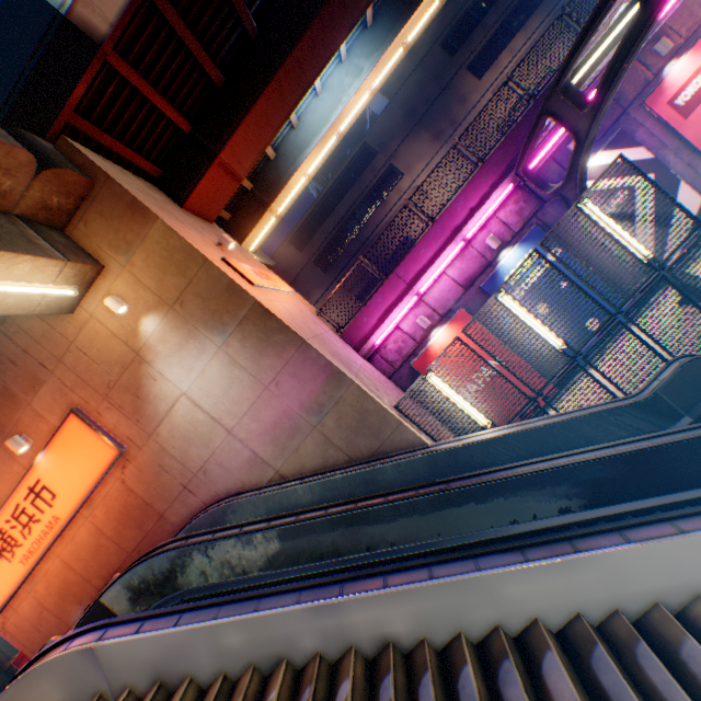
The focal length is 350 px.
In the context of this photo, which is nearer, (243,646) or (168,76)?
(243,646)

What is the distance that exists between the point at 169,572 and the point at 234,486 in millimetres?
2498

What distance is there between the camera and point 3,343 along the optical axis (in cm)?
900

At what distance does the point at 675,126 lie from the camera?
10773mm

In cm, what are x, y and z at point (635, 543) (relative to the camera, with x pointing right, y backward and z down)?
(310, -381, 210)

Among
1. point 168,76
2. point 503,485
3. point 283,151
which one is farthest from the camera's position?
point 283,151

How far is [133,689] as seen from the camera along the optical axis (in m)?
4.55

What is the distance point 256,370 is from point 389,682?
20.6 feet

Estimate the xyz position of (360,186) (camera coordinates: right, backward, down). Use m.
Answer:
(0.94, -31.70, -14.81)

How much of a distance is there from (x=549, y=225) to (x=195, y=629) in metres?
13.4

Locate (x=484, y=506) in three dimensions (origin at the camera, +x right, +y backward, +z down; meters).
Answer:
(2.25, -5.88, 2.62)

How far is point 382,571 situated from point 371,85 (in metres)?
19.7

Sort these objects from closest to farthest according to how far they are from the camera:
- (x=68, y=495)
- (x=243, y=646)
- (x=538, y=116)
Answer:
(x=243, y=646) < (x=538, y=116) < (x=68, y=495)

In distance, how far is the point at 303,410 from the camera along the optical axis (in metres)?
8.52

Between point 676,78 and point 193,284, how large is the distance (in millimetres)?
15347

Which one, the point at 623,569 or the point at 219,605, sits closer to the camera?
the point at 623,569

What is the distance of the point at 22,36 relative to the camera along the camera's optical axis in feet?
26.7

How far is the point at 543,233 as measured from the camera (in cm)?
1144

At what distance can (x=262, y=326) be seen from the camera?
838cm

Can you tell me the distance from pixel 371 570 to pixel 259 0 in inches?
586

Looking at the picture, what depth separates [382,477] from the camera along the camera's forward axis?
8.01 meters

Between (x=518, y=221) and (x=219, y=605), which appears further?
(x=518, y=221)

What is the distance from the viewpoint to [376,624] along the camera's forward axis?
4.15 meters
